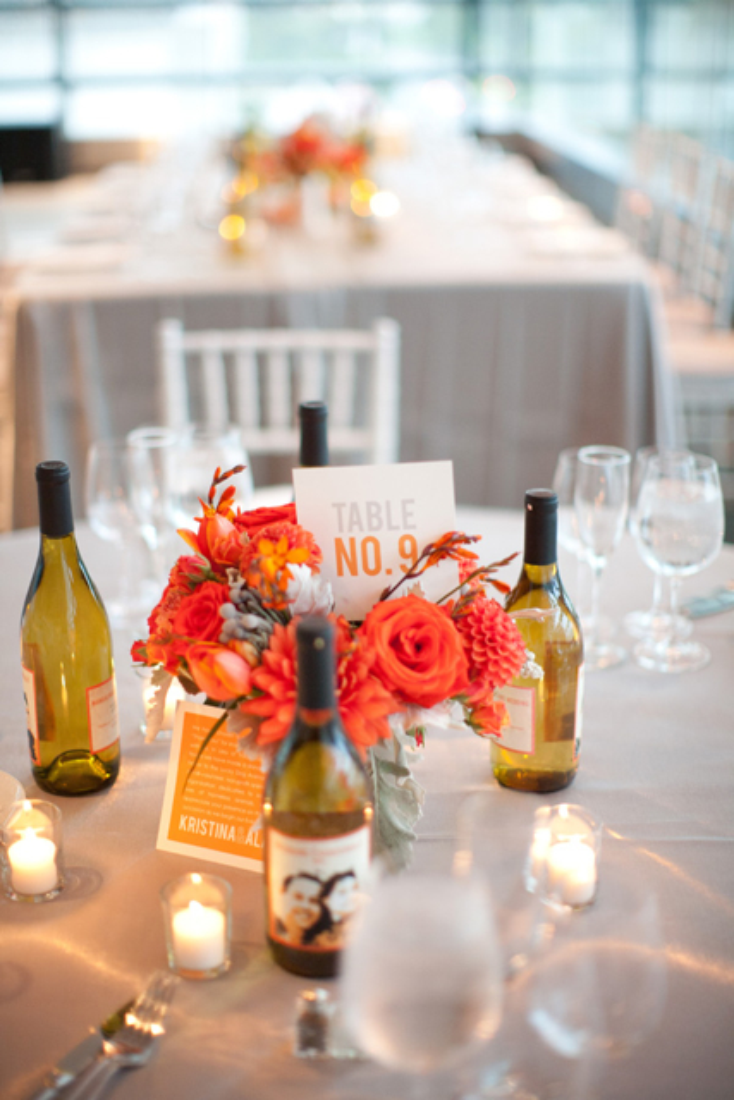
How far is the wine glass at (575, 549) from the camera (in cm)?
123.6
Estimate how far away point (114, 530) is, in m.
1.320
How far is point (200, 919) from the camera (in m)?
0.716
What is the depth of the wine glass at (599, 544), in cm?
118.3
